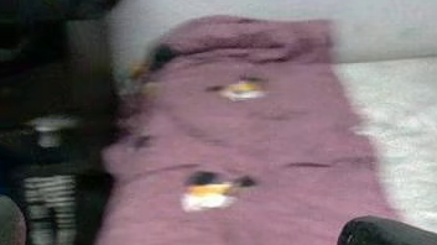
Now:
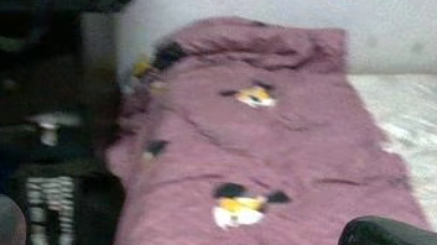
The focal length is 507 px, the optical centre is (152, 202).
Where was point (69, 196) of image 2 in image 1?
[66, 193]
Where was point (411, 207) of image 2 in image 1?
[372, 184]
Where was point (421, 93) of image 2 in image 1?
[407, 77]
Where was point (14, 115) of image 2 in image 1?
[13, 121]
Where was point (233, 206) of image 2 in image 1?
[202, 191]
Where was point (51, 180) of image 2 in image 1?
[47, 179]
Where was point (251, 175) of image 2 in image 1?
[224, 162]
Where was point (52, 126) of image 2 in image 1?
[48, 129]
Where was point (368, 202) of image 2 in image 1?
[331, 182]
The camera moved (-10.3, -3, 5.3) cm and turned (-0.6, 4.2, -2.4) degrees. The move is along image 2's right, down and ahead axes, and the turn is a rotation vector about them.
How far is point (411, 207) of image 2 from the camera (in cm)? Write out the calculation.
Match in image 1: (372, 184)
Lens distortion: small
Without the rotation = (372, 184) rotated by (0.6, -4.2, 2.4) degrees = (330, 187)
Shift in x = 330 − 411 = -81 px
Pixels from centre = 330 − 152 = 178 px
Depth = (focal length × move right − pixels from centre × move ahead) / shift = (507 × (-10.3) − 178 × 5.3) / (-81) = (-5222.1 − 943.4) / (-81) = -6165.5 / (-81) = 76.1 cm
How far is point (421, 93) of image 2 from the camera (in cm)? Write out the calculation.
Match in image 1: (407, 77)
Lens distortion: small
Without the rotation = (407, 77) rotated by (0.6, -4.2, 2.4) degrees = (367, 85)
Shift in x = 367 − 421 = -54 px
Pixels from centre = 367 − 152 = 215 px
Depth = (focal length × move right − pixels from centre × move ahead) / shift = (507 × (-10.3) − 215 × 5.3) / (-54) = (-5222.1 − 1139.5) / (-54) = -6361.6 / (-54) = 117.8 cm
